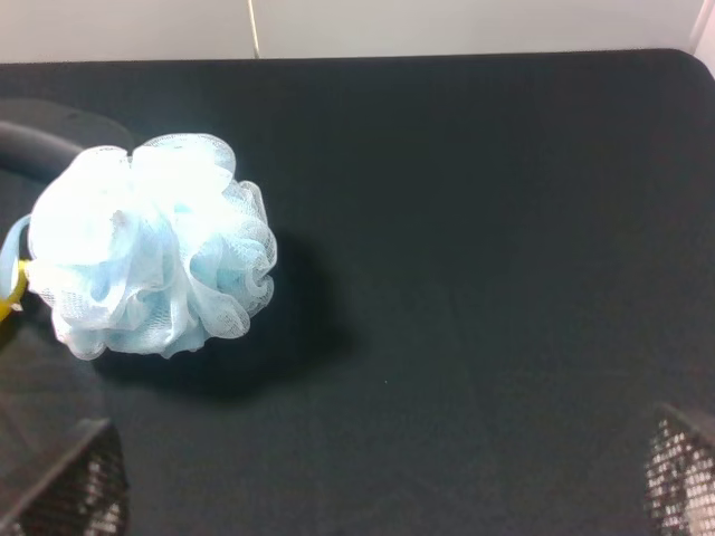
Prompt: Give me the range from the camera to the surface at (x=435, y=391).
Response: The surface at (x=435, y=391) appears at a camera distance of 398 mm.

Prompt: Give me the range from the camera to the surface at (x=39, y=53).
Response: The surface at (x=39, y=53) appears at a camera distance of 628 mm.

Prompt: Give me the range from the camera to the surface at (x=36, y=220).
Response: The surface at (x=36, y=220) appears at a camera distance of 386 mm.

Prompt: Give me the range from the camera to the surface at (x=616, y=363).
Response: The surface at (x=616, y=363) appears at a camera distance of 412 mm.

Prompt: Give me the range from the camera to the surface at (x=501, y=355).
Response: The surface at (x=501, y=355) appears at a camera distance of 415 mm.

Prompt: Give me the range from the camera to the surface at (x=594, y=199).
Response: The surface at (x=594, y=199) appears at a camera distance of 506 mm.

